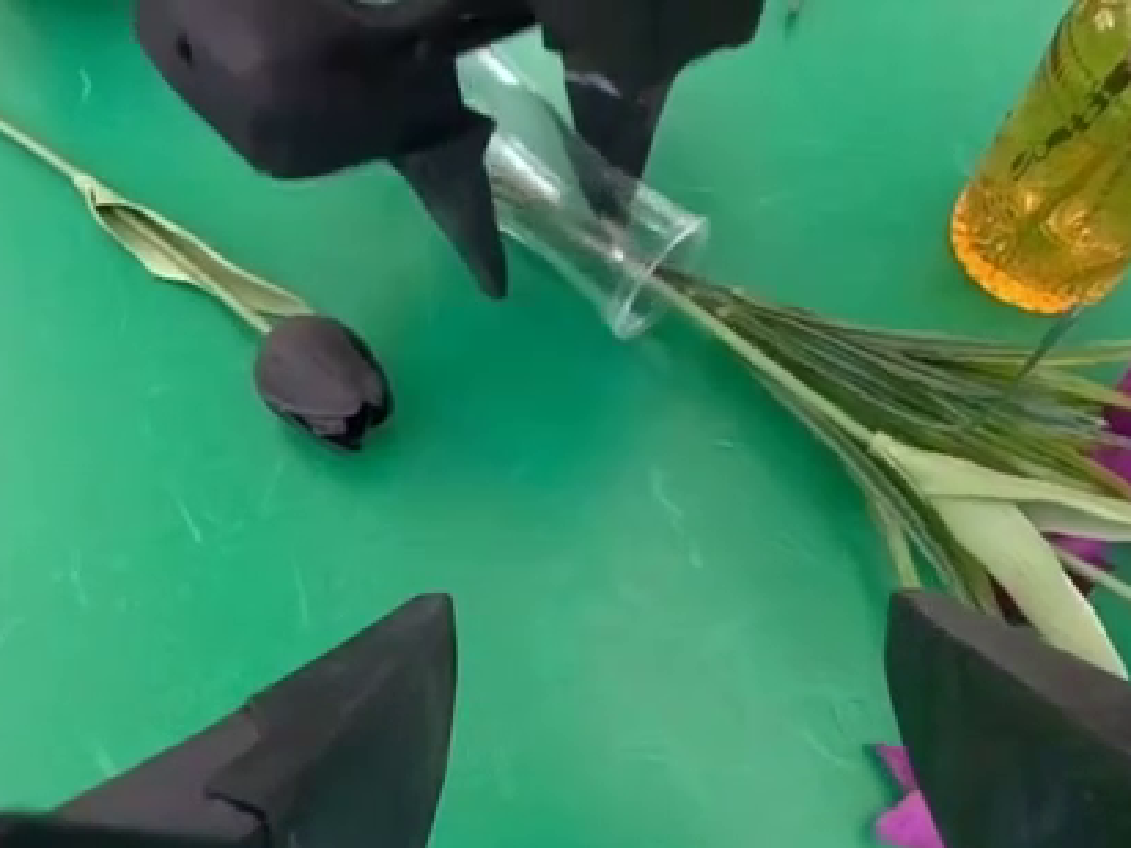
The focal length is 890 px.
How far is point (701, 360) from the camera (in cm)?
30.9
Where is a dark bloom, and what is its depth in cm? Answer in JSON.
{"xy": [325, 377], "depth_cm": 26.9}
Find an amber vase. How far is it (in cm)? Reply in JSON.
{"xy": [1118, 152], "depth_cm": 25.4}
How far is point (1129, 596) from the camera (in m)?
0.28
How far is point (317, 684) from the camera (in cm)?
8.0
